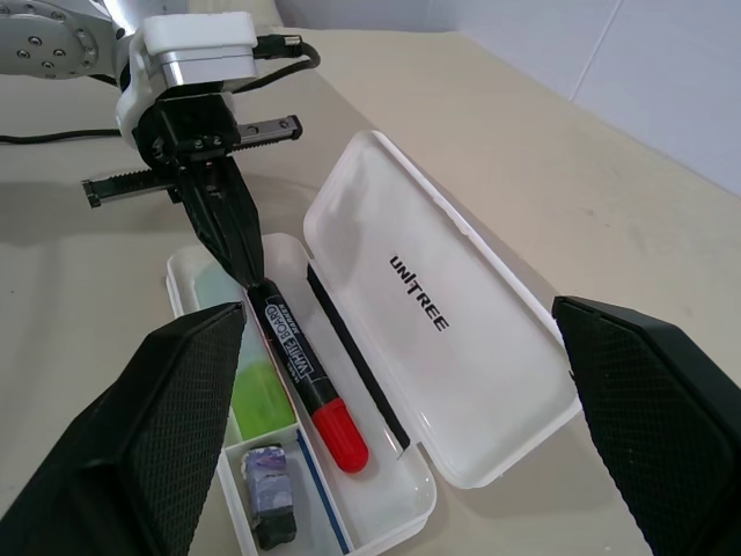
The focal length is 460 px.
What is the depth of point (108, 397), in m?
0.064
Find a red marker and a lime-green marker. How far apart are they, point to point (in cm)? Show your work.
Red marker: pixel (325, 405), depth ≈ 21.9 cm
Lime-green marker: pixel (261, 405), depth ≈ 20.8 cm
Difference in the image plane ≈ 2.9 cm
Depth difference = 21.9 − 20.8 = 1.1 cm
Total distance = √(difference in the image plane² + depth difference²) = √(2.9² + 1.1²) = 3.1 cm
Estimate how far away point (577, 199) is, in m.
0.444
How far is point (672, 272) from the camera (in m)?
0.389
